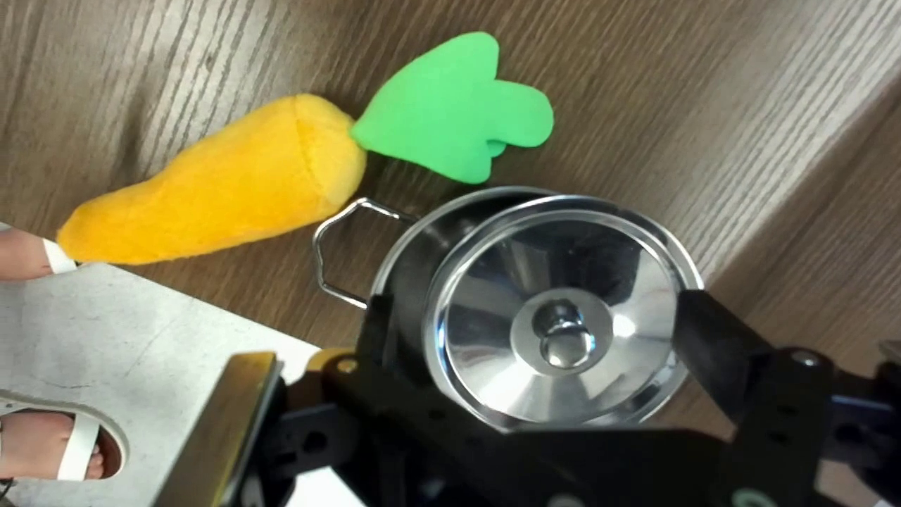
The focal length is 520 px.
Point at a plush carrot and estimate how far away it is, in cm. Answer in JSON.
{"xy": [267, 177], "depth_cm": 15.2}
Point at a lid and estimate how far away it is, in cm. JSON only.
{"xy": [558, 284], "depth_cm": 17.1}
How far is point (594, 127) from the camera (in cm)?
19.2
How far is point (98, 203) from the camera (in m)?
0.170
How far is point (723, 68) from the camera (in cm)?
18.9
